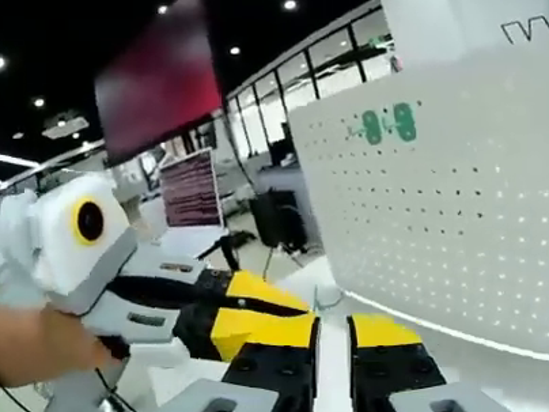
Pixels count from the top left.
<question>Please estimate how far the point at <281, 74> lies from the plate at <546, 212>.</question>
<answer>My estimate is 5.287 m.</answer>
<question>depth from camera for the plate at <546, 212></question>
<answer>Around 0.178 m.</answer>
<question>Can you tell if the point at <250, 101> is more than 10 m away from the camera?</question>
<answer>no</answer>
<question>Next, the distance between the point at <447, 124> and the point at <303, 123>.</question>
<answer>It comes to 0.256 m.</answer>
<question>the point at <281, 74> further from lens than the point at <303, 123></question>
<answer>yes</answer>
